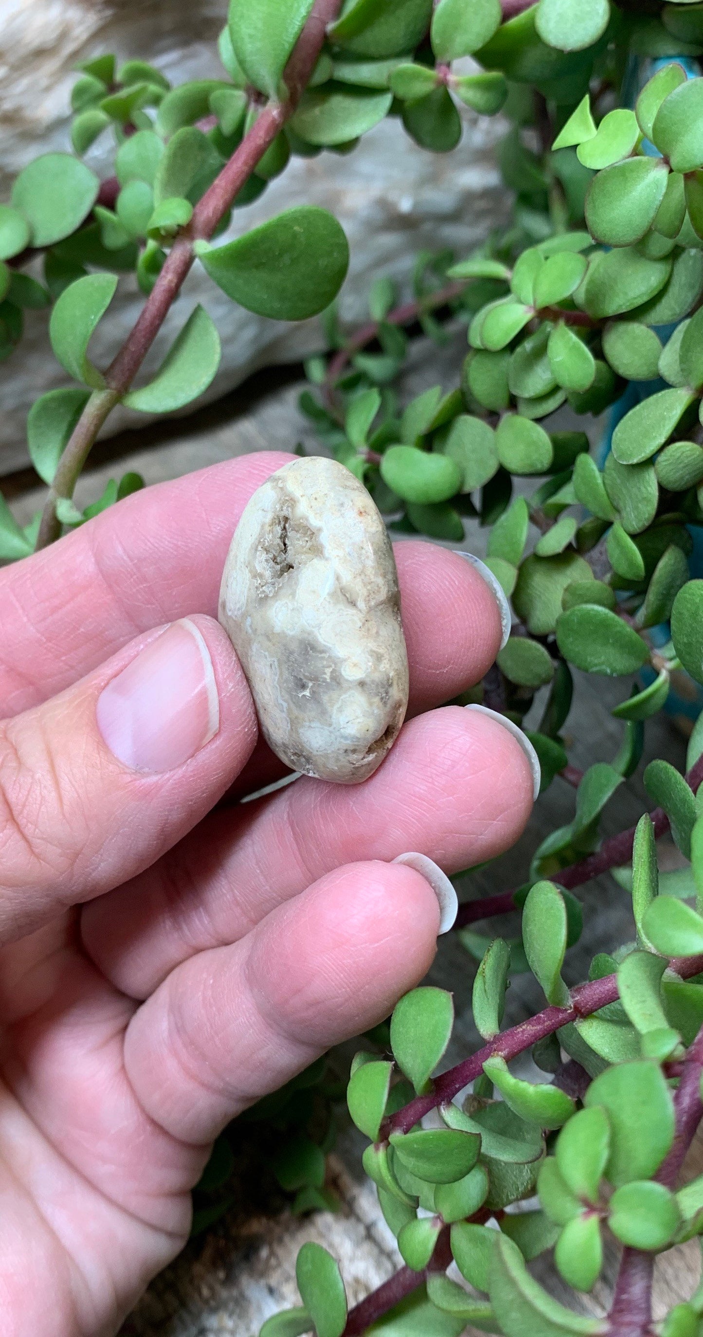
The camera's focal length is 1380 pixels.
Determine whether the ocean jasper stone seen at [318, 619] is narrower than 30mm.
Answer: yep
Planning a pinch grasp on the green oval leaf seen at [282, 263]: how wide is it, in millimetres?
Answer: about 16mm
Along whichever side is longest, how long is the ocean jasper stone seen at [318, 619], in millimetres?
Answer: about 35mm
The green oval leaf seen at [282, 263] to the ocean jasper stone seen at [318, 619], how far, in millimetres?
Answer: about 43mm
